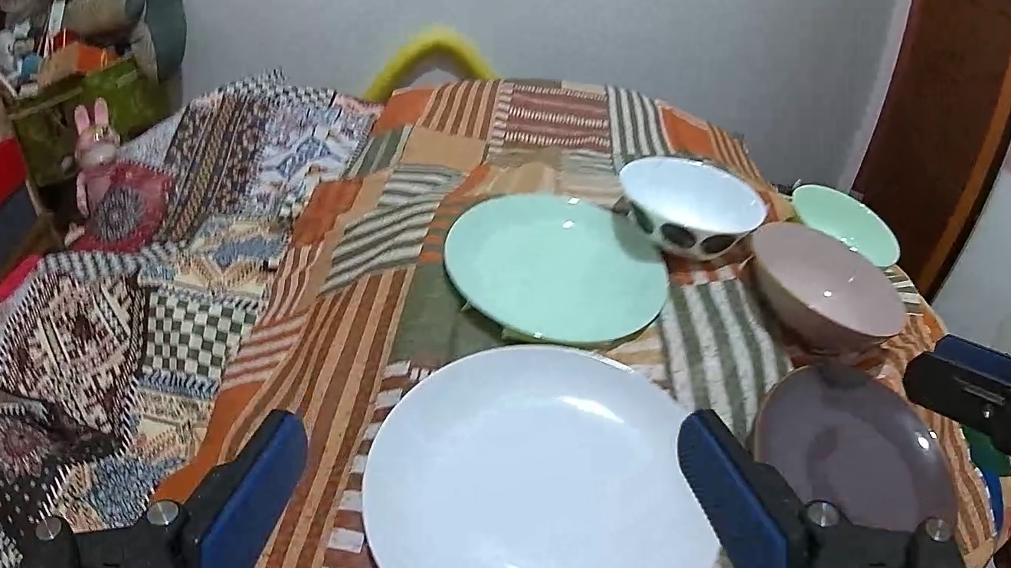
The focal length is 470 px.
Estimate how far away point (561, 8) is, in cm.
137.7
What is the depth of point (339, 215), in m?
0.55
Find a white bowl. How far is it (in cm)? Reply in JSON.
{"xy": [691, 207], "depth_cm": 45.1}
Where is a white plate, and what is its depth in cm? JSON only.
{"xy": [538, 524], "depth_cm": 22.3}
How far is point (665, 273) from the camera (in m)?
0.38
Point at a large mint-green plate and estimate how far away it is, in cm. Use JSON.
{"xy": [554, 269], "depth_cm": 39.0}
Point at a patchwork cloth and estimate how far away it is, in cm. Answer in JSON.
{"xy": [363, 314], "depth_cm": 36.0}
